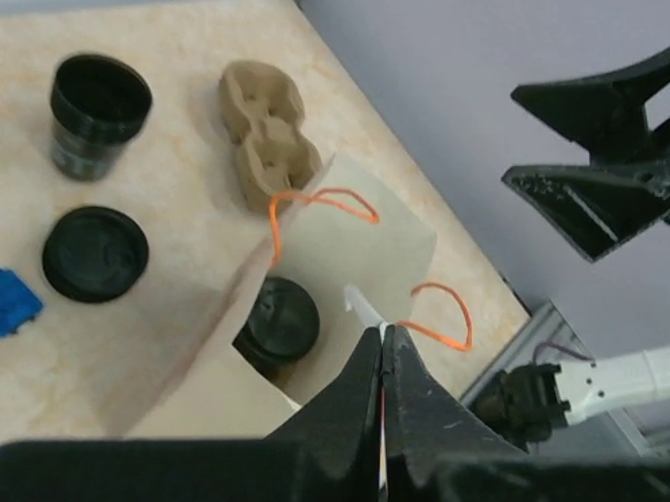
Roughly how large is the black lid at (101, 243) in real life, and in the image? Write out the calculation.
True size ≈ 9.4 cm
Edge pixels: (73, 298), (117, 212)
Size in the image = sqrt((117 - 73)^2 + (298 - 212)^2) = 97 px
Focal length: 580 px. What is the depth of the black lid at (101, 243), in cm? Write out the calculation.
Distance from the camera = focal length * true size / size in the image = 580 * 9.4 / 97 = 56.2 cm
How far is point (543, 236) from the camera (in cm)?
99.1
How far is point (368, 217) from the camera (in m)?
0.517
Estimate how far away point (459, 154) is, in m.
1.021
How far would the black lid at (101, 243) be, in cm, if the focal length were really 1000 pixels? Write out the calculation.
Distance from the camera = focal length * true size / size in the image = 1000 * 9.4 / 97 = 96.9 cm
